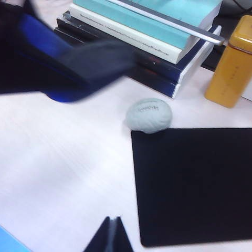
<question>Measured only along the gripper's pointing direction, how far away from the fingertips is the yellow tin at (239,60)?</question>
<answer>31.9 centimeters</answer>
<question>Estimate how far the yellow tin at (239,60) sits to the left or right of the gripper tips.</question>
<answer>Right by 16.8 centimeters</answer>
